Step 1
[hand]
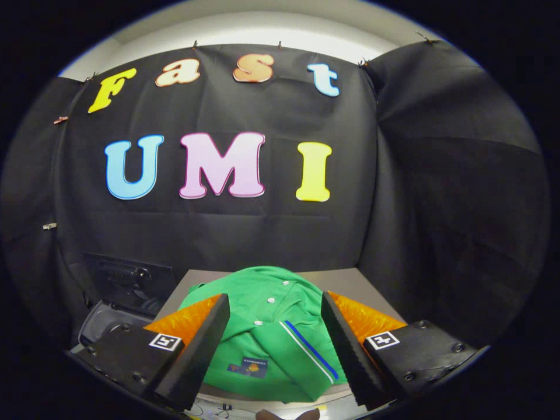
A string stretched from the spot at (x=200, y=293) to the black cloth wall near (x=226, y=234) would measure 0.59 m.
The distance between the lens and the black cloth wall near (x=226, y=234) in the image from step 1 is 0.80 m.
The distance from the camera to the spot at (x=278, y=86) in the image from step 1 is 0.75 m.
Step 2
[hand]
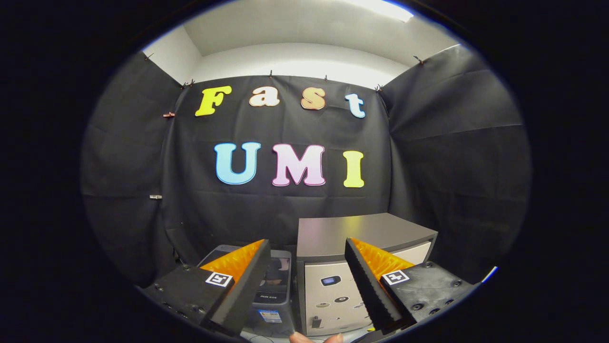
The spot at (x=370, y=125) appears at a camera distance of 1.15 m.
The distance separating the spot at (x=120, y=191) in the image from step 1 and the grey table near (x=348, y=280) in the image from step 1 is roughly 0.95 m.
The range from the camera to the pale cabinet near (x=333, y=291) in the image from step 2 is 0.30 m.
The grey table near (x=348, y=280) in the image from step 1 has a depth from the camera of 0.34 m.
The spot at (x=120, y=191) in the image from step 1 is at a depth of 0.64 m.
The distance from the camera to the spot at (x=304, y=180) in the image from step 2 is 1.04 m.
